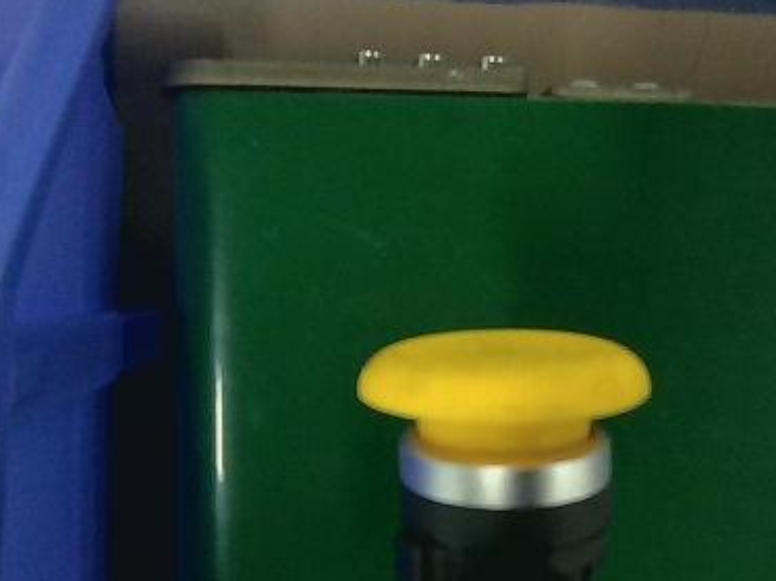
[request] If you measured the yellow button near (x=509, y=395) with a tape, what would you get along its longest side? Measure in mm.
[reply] 40 millimeters
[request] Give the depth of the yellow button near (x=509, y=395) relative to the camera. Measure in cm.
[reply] 12.4 centimeters
